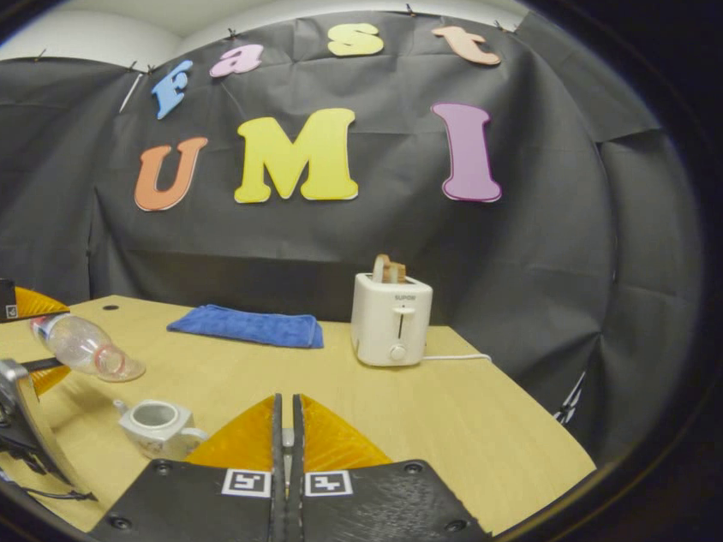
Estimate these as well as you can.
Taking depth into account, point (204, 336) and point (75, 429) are 16.0 in apart.
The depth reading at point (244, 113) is 29.6 in.
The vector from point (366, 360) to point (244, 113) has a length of 35.8 in.
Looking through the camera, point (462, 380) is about 17.4 in away.
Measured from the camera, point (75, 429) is 5.3 in away.
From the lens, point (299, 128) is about 28.2 in away.
